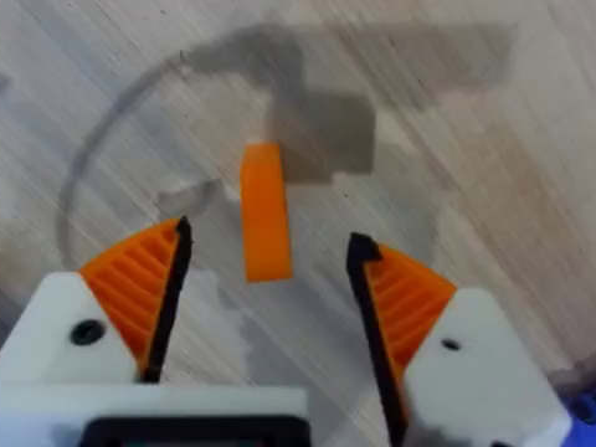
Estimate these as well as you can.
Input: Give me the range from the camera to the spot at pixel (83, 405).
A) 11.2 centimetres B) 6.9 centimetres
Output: A
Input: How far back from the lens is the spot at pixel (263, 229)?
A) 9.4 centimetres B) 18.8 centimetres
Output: B
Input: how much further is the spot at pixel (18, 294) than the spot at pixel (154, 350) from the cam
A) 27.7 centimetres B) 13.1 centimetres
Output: B
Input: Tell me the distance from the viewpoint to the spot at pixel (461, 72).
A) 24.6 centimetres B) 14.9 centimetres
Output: A
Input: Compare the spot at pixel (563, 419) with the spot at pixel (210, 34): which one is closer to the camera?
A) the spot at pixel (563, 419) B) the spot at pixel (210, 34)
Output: A
